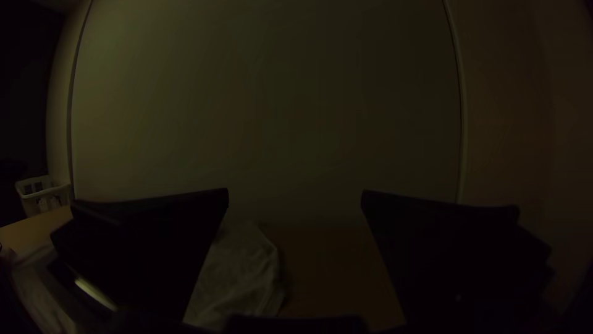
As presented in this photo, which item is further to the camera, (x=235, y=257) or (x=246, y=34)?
(x=246, y=34)

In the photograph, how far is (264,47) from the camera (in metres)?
0.59

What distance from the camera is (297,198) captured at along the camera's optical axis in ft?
1.94

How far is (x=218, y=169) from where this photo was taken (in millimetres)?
605

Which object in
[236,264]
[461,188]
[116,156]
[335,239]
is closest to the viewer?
[236,264]

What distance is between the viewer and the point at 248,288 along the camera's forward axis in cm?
29.6

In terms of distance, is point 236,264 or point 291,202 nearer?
point 236,264

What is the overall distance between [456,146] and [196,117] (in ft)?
2.80

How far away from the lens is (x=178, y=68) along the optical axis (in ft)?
2.01

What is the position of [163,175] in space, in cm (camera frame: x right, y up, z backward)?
(-45.0, -11.7, -61.8)

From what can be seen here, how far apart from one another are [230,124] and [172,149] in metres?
0.23

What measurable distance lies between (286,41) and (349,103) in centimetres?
26.4

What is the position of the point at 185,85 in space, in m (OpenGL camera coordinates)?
(-0.360, 0.183, -0.611)

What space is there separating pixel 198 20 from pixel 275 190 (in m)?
0.64

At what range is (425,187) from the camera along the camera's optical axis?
0.57 meters

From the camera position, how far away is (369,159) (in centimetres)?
57.9

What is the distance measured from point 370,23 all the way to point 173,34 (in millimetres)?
691

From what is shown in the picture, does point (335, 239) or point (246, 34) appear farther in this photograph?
point (246, 34)

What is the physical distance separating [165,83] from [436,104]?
2.961 feet

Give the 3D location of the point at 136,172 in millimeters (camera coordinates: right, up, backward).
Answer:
(-592, -116, -626)

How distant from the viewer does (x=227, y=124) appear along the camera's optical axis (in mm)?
601

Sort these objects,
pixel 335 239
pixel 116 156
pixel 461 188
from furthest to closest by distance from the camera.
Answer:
pixel 116 156
pixel 461 188
pixel 335 239

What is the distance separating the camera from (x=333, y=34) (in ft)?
1.90
